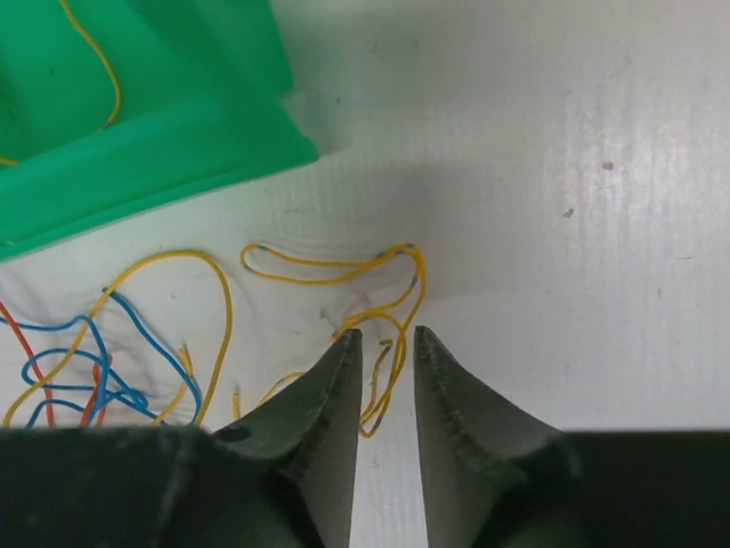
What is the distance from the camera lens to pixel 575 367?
0.155 m

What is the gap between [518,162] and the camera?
0.144m

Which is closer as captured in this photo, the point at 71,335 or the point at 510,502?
the point at 510,502

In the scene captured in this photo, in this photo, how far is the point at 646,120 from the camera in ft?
0.434

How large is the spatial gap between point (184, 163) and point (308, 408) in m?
0.077

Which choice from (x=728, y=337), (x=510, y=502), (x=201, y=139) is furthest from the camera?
(x=728, y=337)

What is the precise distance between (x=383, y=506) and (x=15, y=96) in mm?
198

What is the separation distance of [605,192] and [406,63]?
0.070 metres

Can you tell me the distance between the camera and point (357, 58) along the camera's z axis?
0.484ft

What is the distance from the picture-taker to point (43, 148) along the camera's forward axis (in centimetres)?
17.9

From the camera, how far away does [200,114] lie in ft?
0.375

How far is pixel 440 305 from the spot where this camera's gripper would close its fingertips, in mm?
24

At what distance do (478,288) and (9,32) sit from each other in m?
0.179

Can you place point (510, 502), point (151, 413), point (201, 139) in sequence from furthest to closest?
point (151, 413) → point (201, 139) → point (510, 502)

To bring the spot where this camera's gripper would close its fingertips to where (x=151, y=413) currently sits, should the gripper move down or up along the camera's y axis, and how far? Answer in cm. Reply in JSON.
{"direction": "down", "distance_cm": 4.0}

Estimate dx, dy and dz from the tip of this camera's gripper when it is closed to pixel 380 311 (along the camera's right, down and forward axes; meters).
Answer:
(0.000, -0.005, 0.018)

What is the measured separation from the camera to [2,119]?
169 millimetres

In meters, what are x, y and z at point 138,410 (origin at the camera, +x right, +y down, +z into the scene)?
(-0.093, 0.056, 0.205)

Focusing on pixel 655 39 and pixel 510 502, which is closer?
pixel 510 502

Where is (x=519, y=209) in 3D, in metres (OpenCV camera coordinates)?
(0.047, -0.020, 0.147)

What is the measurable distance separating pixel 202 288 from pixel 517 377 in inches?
4.57

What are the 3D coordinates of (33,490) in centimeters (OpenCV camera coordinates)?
(-2.1, 1.3, 3.1)

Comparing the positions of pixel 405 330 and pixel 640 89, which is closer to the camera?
pixel 640 89

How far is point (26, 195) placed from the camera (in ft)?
0.455

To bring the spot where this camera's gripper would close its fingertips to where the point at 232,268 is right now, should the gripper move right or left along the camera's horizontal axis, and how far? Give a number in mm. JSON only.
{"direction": "left", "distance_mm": 53}

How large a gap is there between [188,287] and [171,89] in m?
0.068

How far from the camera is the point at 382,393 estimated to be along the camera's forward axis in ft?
0.575
